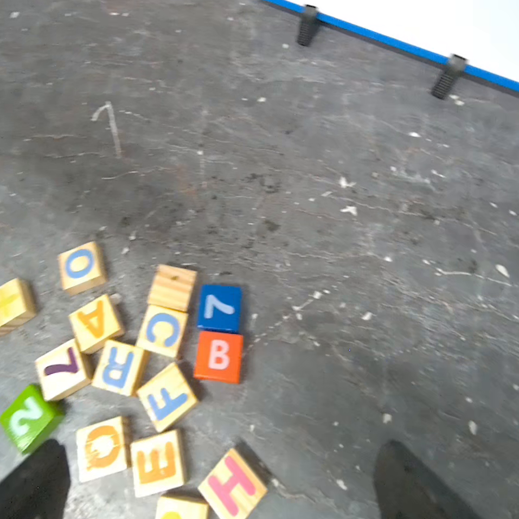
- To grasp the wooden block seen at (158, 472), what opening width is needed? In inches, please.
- 1.2 inches or so.
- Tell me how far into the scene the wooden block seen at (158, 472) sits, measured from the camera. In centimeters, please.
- I'd estimate 22.3 centimeters.
